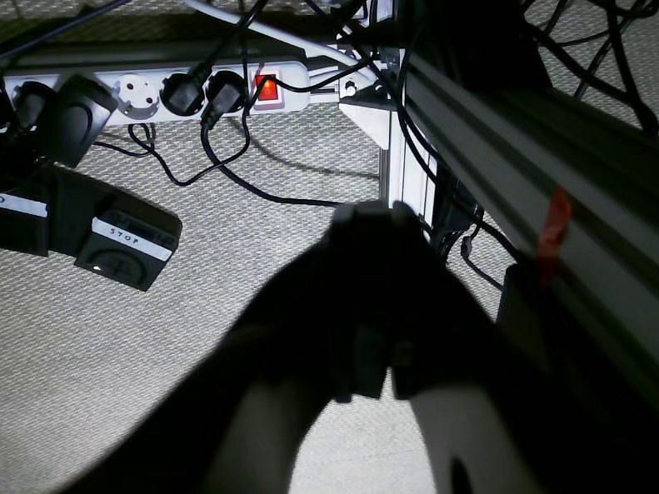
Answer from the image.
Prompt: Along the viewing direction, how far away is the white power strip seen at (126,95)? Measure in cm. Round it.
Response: approximately 39cm

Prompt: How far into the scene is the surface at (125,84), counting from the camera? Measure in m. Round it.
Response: approximately 0.39m

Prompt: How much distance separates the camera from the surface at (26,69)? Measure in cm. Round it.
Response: approximately 38cm

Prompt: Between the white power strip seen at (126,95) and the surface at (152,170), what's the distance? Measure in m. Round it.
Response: approximately 0.07m

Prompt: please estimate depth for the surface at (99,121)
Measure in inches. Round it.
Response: approximately 16in

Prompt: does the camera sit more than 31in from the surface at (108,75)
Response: no

